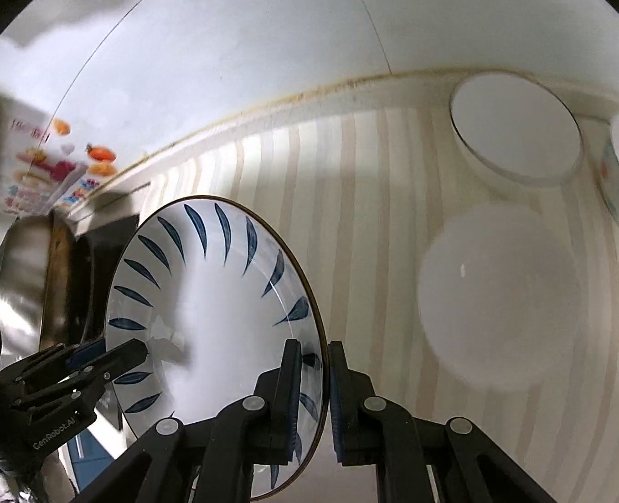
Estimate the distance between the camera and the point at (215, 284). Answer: 148 mm
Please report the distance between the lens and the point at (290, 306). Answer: 124 mm
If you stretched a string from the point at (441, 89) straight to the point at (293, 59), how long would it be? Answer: 139 mm
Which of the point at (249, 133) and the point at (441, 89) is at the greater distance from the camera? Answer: The point at (249, 133)
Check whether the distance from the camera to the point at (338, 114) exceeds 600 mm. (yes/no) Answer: No
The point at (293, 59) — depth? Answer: 212 mm
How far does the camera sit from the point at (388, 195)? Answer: 235 mm
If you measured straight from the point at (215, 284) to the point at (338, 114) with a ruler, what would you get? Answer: 224 mm
